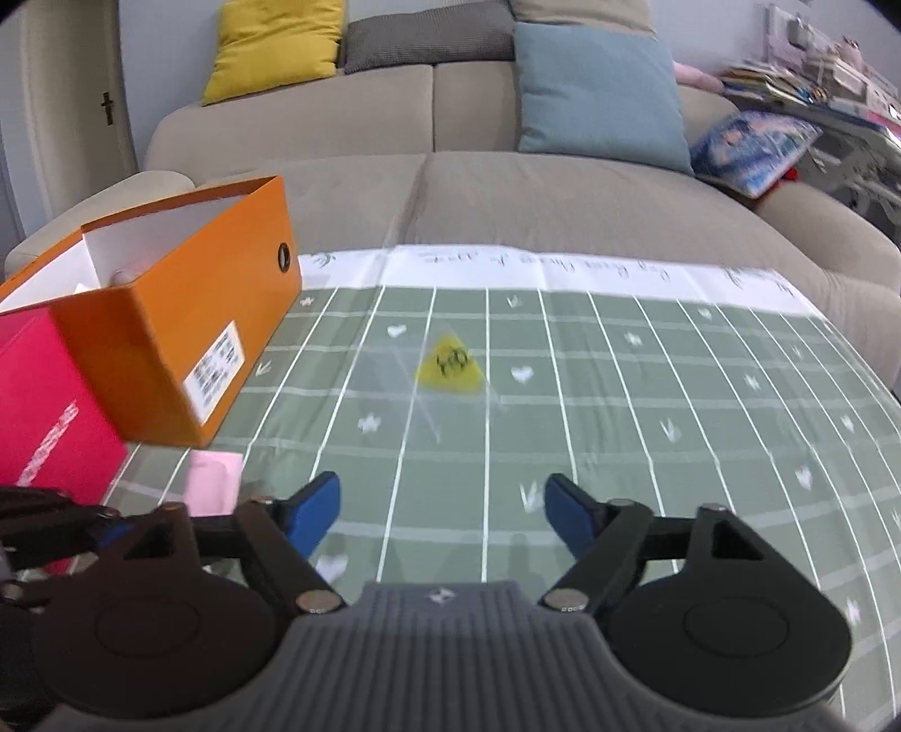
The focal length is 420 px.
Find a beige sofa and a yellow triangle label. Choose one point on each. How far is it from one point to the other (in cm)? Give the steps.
Beige sofa: at (507, 197), depth ≈ 56.5 cm
Yellow triangle label: at (451, 364), depth ≈ 28.4 cm
Offset across the image ≈ 26.7 cm
Depth offset = 56.5 − 28.4 = 28.1 cm
Distance = √(offset across the image² + depth offset²) = √(26.7² + 28.1²) = 38.8 cm
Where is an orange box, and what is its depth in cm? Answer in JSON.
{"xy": [169, 349], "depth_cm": 18.9}
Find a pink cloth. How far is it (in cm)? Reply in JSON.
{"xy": [212, 487], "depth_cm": 14.7}
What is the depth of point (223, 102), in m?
0.908
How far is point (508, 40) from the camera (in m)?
0.831
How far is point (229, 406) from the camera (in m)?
0.255
